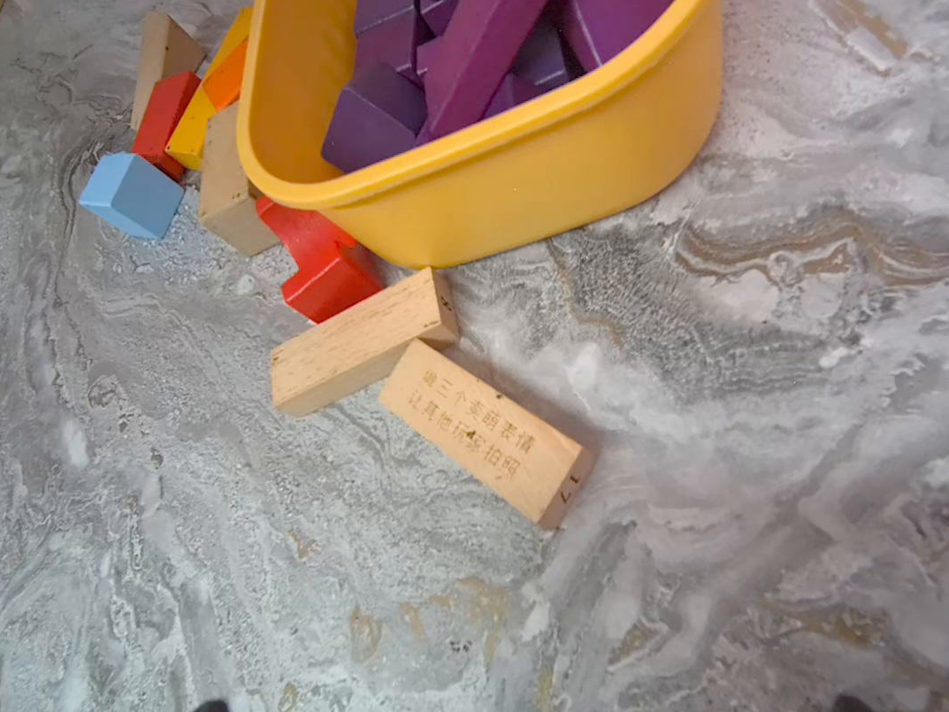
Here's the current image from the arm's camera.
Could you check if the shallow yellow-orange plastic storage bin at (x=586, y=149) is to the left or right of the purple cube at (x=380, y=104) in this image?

right

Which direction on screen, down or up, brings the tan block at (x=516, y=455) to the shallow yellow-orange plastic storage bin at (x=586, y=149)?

up

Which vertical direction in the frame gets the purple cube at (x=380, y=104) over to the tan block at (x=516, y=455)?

down

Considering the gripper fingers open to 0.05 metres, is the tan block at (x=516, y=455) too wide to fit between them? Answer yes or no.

no

